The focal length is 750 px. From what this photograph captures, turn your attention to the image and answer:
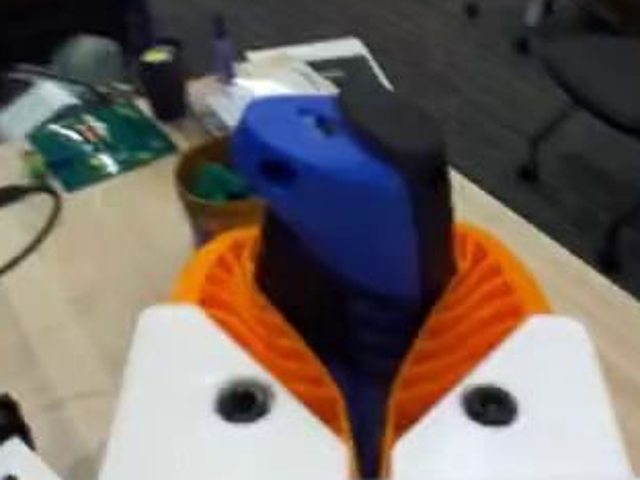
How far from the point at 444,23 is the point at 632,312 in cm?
278.9

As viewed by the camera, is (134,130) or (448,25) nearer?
(134,130)

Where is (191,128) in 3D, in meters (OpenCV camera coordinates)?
(-0.185, -0.163, 1.087)

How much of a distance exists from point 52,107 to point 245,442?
1123 millimetres

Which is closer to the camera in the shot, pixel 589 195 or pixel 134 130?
pixel 134 130

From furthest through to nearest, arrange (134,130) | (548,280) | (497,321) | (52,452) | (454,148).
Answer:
(454,148) > (134,130) > (548,280) > (52,452) > (497,321)

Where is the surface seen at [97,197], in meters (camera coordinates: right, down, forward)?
(-0.284, -0.054, 0.968)

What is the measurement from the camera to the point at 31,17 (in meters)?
2.41

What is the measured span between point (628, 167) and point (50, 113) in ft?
6.03

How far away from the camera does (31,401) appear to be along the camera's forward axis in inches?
28.77

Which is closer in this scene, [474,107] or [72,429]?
[72,429]

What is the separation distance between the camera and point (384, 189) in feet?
0.50

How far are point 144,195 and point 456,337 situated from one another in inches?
33.48

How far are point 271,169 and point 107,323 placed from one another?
683 mm

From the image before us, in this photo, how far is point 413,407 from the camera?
14.6cm

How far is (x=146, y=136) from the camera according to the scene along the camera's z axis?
1.06 m

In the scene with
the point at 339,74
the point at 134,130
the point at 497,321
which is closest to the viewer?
the point at 497,321

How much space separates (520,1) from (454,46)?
0.58 meters

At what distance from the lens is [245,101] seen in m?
1.09

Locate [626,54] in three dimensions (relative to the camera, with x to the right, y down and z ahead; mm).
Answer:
(830, -503, 1982)

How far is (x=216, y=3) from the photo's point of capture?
357.3 cm

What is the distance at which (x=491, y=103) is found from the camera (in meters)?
2.80

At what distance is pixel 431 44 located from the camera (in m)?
3.19
